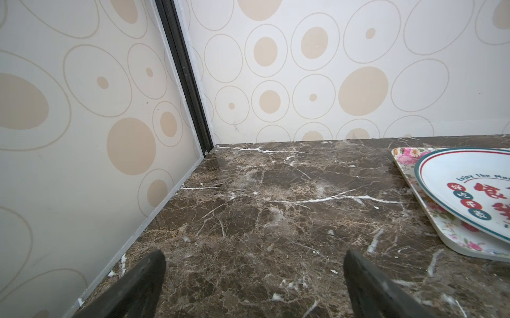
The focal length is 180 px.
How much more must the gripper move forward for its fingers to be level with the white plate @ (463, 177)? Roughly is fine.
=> Roughly 0.16m
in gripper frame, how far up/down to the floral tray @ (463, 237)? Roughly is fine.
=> 0.07m down
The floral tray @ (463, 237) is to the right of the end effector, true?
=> Yes
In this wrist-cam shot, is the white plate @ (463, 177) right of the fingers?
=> Yes
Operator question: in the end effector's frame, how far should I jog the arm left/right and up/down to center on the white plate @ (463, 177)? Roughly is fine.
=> 0.32m right, 0.05m down
